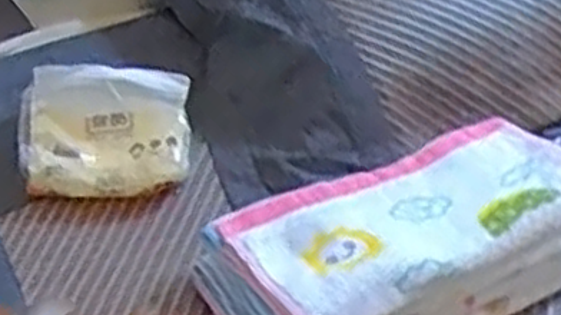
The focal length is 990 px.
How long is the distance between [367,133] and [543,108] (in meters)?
0.163

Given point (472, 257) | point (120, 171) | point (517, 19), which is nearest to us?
point (472, 257)

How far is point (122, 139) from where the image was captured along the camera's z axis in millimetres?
758

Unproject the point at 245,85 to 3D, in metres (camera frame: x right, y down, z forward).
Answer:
(-0.029, -0.060, 0.824)

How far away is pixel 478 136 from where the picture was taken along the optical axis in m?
0.746

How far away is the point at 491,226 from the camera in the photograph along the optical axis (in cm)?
65.5

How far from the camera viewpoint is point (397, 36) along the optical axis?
808mm

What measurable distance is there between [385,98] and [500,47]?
0.399ft

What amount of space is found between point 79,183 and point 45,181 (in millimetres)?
26

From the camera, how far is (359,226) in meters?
0.656

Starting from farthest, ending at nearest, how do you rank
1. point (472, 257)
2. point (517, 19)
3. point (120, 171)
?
1. point (517, 19)
2. point (120, 171)
3. point (472, 257)

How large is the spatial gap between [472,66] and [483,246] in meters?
0.221

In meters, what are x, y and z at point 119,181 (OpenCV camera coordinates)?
(-0.120, 0.018, 0.732)

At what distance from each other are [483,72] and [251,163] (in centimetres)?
20.5

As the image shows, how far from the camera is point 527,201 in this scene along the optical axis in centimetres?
67.0

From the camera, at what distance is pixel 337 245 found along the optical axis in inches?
25.23

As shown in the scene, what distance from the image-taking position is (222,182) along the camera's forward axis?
0.777 meters

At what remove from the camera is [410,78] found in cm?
79.3

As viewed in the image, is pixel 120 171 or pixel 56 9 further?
pixel 56 9

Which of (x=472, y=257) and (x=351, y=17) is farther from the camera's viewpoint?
(x=351, y=17)

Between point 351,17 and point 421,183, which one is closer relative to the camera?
point 421,183

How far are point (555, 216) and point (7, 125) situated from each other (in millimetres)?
410

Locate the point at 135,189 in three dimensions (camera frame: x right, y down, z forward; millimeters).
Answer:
(-108, 24, 735)
